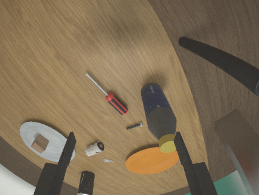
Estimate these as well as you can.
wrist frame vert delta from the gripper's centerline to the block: Down 22 cm.
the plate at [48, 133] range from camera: 39 cm.
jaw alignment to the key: Left 7 cm; down 34 cm.
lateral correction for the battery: Left.
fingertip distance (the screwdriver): 17 cm.
